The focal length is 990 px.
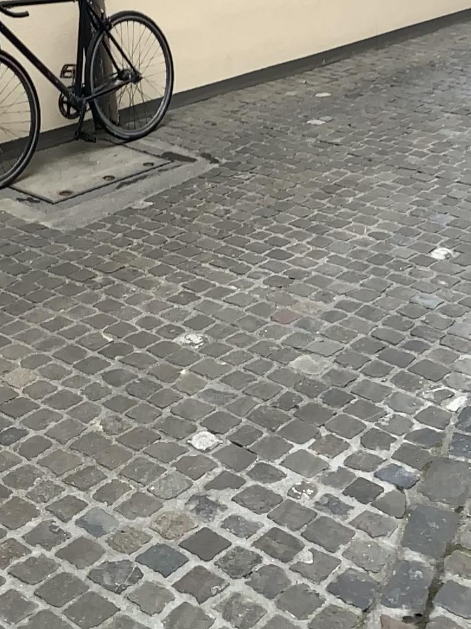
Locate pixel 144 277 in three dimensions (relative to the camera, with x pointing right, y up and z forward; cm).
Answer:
(-34, 14, 370)

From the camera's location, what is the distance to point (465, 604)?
2148mm

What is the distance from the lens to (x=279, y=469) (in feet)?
8.55

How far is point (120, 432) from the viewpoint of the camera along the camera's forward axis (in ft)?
9.13

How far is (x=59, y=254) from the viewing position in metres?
3.91

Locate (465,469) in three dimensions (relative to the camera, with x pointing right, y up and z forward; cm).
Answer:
(59, -39, 258)

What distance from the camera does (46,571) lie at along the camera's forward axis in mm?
2259

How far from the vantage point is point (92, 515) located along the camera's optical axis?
2443mm

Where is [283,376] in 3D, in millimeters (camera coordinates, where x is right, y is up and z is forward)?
(147, -184, 3043)

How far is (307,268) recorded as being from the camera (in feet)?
12.3

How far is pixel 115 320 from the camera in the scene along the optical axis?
3398mm

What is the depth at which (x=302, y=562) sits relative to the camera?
2281mm
